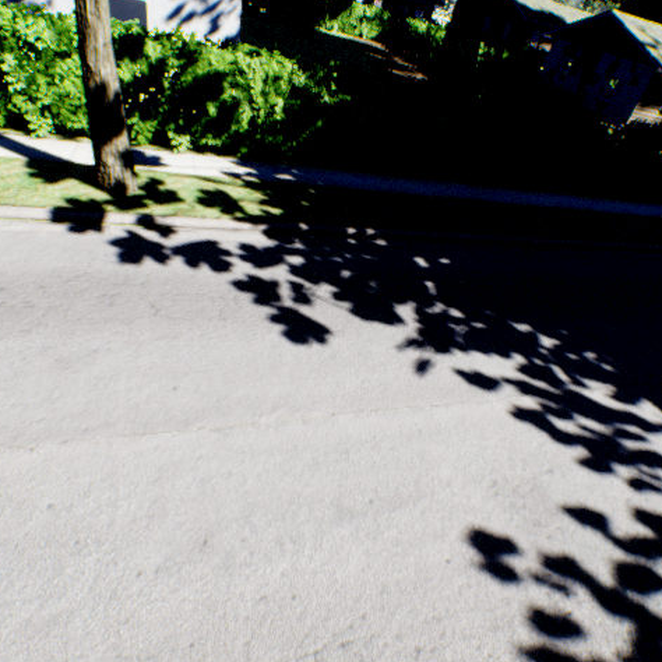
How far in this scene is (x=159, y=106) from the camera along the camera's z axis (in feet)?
31.7

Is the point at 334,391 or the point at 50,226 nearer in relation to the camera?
the point at 334,391

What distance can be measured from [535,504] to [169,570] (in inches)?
145

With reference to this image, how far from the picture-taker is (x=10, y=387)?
4823 mm

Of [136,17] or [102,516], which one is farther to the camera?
[136,17]

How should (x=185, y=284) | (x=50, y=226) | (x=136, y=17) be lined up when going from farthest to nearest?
(x=136, y=17), (x=50, y=226), (x=185, y=284)

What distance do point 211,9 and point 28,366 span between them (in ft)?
34.3

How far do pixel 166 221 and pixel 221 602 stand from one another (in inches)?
240

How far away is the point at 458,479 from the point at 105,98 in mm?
7597

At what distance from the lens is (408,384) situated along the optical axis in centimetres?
587

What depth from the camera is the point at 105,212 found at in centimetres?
759

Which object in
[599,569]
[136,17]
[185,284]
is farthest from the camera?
[136,17]

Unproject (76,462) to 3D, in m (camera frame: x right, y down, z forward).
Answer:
(-2.33, 1.21, 4.31)

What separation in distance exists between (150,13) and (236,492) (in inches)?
470

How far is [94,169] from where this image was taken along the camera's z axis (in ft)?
28.6

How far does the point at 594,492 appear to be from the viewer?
503cm

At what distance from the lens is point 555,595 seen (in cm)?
408

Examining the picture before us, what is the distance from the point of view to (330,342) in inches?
246

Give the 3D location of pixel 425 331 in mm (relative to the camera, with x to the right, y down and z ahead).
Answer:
(1475, 5, 6840)

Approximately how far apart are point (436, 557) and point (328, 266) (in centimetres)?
500

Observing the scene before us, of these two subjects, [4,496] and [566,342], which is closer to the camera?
[4,496]

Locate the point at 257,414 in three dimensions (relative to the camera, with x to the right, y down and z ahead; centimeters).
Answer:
(-80, 92, 509)

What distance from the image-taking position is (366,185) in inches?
428
